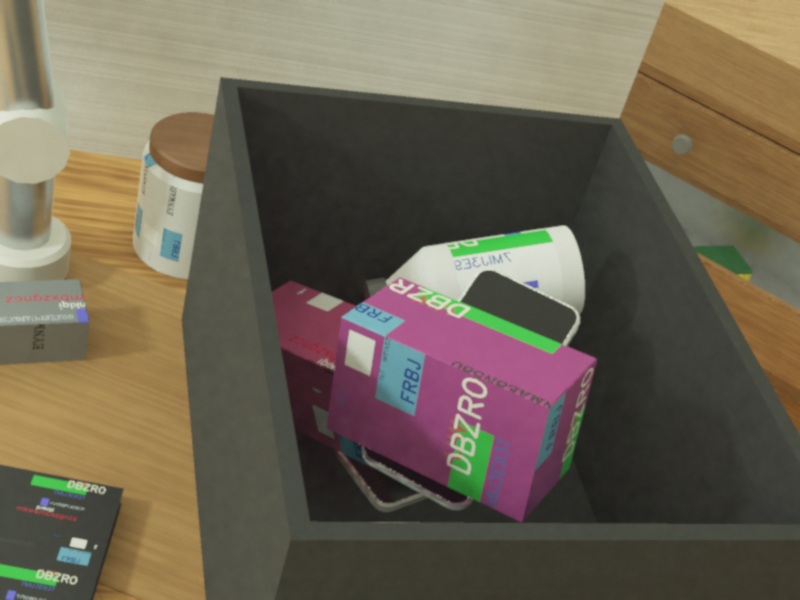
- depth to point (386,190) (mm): 949
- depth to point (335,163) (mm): 925
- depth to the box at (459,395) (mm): 696
